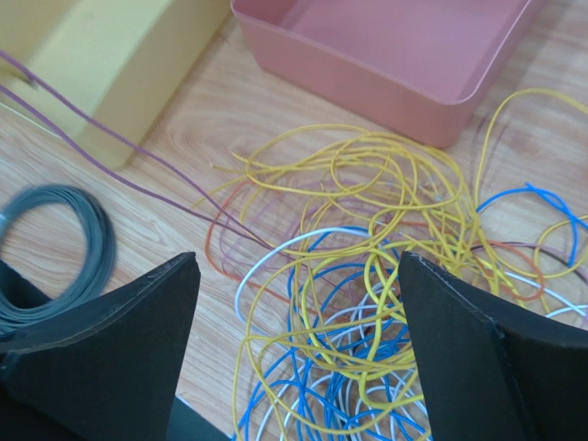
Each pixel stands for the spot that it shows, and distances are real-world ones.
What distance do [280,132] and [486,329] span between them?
25.2cm

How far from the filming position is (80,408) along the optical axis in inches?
2.88

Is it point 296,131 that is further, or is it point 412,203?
point 296,131

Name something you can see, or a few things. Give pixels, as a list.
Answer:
- cables (376, 203)

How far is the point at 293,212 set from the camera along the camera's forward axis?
286mm

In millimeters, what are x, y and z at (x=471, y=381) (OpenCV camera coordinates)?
(40, 36, 88)

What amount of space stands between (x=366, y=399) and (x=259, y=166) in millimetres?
178

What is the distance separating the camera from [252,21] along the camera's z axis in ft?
0.896

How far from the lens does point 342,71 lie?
10.24 inches

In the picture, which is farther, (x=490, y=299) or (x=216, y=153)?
(x=216, y=153)

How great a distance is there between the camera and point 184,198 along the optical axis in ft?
1.013

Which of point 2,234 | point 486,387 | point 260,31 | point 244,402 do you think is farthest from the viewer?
point 2,234

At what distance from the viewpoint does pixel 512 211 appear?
0.255 meters

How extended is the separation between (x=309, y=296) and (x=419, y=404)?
92 mm

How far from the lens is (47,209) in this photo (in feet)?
1.092

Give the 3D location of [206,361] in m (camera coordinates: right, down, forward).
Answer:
(-0.058, 0.094, 0.266)

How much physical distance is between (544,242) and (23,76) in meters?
0.474

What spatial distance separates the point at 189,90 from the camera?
0.342 meters
